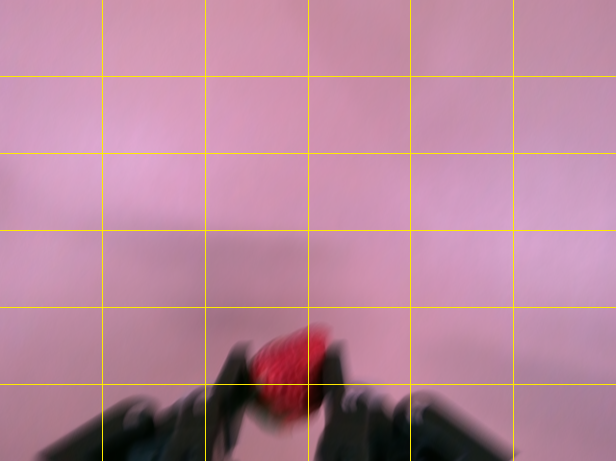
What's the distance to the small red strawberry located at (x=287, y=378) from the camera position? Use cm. 13.3 cm
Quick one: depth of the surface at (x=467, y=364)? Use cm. 30.5 cm
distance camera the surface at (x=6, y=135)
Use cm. 36.6 cm
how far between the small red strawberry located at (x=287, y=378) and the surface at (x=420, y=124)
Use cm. 24.9 cm
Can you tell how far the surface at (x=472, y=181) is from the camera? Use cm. 30.5 cm
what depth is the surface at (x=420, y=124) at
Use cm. 31.1 cm
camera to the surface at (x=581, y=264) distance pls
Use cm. 29.5 cm
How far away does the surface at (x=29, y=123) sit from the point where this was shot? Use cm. 36.2 cm
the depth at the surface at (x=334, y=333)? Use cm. 32.0 cm
